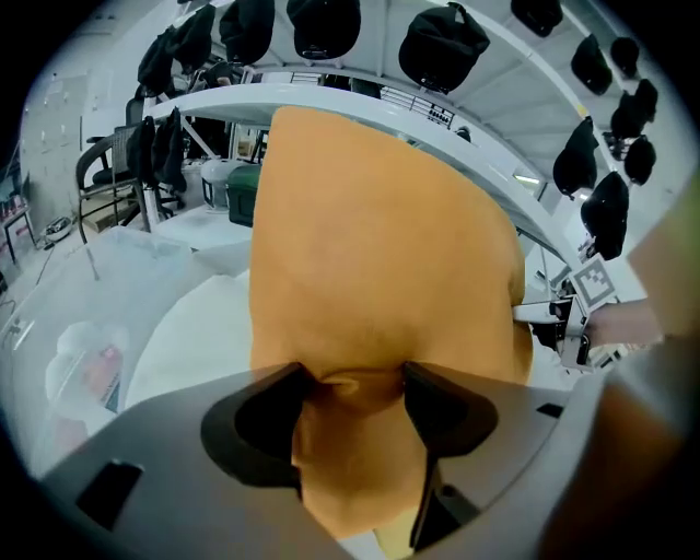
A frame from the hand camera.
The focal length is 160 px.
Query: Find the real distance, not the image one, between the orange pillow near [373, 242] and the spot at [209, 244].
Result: distance from the orange pillow near [373, 242] to the spot at [209, 244] is roughly 676 mm
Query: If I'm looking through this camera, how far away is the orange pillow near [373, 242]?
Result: The estimated depth of the orange pillow near [373, 242] from the camera is 89 mm.
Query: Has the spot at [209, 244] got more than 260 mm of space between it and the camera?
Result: yes
